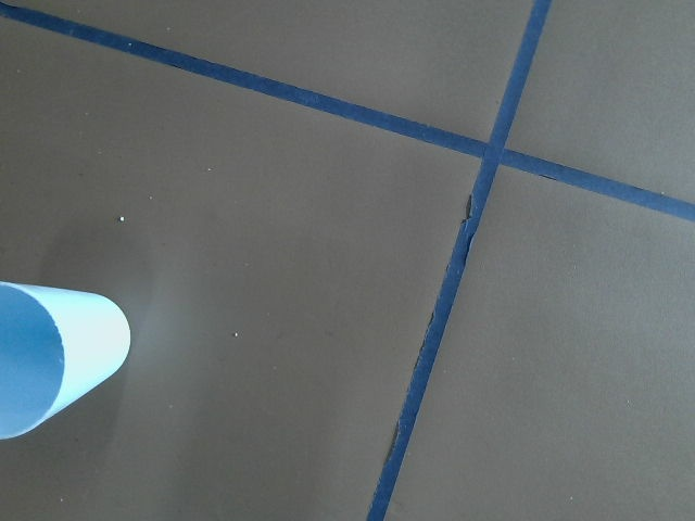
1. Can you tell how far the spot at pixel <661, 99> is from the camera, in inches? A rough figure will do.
12 in
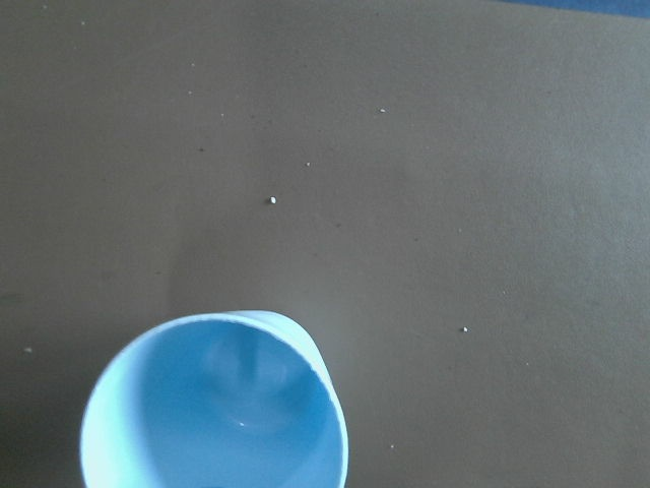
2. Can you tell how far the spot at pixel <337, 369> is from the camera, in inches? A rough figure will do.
8 in
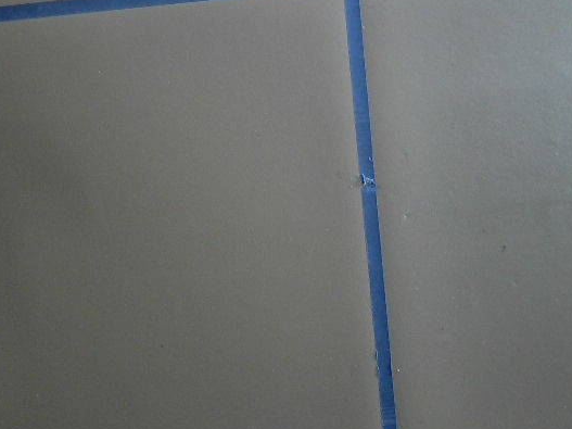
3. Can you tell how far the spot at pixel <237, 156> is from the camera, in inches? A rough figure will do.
13 in
